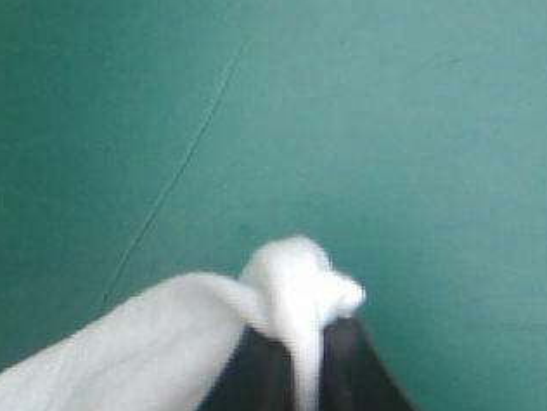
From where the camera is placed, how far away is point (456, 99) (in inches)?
7.69

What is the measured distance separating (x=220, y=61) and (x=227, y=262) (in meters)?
0.048

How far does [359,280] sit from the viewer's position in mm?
194

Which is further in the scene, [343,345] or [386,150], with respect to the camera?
[386,150]

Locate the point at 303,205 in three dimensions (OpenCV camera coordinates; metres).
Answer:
(0.007, 0.000, 0.197)

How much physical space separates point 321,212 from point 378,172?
0.053ft

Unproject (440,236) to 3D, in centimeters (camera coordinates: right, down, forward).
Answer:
(3.8, 0.7, 19.3)

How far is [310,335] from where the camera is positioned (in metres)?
0.112

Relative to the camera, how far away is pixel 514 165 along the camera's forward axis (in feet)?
0.632

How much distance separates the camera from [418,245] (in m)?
0.193

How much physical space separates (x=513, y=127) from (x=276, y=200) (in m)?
0.057

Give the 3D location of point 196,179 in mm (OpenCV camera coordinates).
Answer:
(-18, -6, 200)

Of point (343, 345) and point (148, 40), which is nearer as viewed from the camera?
point (343, 345)

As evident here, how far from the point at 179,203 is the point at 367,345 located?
0.097m

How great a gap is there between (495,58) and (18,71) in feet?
0.373

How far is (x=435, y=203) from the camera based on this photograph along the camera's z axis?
19.4 centimetres

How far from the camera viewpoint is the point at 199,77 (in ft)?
0.663

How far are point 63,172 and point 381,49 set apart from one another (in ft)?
0.264

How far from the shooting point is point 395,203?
0.195 meters

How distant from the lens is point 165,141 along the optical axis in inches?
7.93
